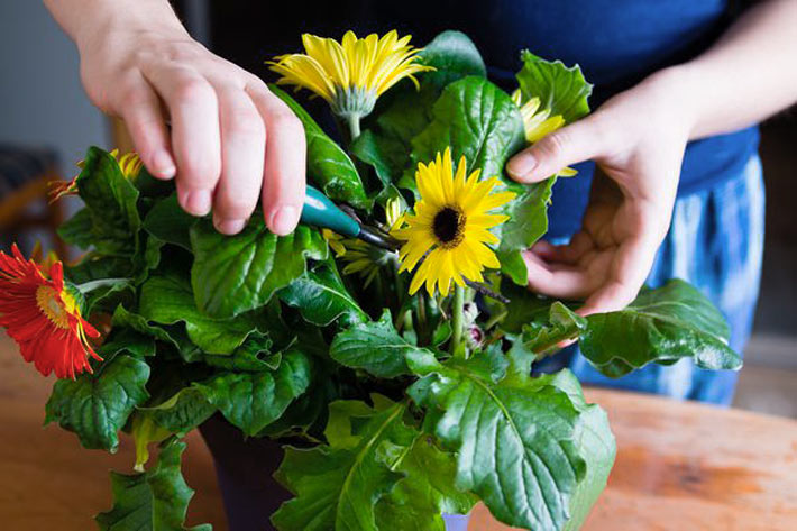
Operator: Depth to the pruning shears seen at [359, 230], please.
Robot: Depth: 64.5 centimeters.
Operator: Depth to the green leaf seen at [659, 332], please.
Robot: Depth: 65.8 centimeters.
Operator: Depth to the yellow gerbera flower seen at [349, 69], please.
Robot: Depth: 66.2 centimeters.
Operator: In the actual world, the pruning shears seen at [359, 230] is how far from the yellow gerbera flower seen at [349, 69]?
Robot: The distance is about 8.6 centimeters.
